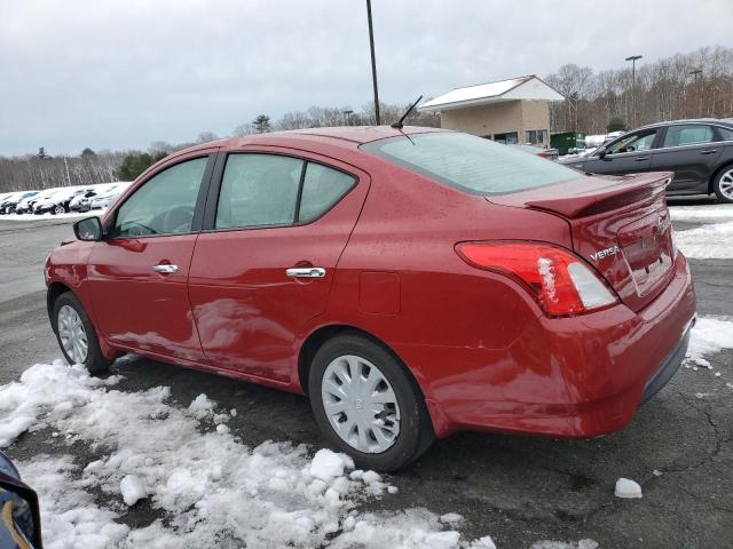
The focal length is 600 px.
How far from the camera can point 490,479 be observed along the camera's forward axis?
2.80 meters

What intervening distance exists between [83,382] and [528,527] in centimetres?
346

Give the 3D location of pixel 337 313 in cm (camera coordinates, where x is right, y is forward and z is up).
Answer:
(-13, 278, -18)

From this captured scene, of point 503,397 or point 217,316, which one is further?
point 217,316

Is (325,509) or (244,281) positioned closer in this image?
(325,509)

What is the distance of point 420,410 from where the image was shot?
2.67m

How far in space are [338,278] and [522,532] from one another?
130 centimetres

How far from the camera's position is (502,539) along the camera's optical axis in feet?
7.72

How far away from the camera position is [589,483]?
268 centimetres

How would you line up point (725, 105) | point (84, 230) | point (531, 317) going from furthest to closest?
point (725, 105), point (84, 230), point (531, 317)

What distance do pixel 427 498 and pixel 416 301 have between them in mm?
892

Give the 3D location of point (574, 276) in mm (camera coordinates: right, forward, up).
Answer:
(776, 2258, -6)

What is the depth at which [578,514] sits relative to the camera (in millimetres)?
2461

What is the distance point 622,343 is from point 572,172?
1409 mm

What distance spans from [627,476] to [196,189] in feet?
9.13

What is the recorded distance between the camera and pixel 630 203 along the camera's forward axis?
257cm

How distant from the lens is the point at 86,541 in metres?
2.52

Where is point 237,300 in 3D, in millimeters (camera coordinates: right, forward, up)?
(-693, 3254, -139)

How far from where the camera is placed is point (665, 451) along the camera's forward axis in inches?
113

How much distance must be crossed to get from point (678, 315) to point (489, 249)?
3.41ft

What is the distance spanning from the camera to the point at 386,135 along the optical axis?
3324 millimetres

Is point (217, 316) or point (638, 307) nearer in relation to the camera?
point (638, 307)

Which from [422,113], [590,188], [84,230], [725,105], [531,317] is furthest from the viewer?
[725,105]
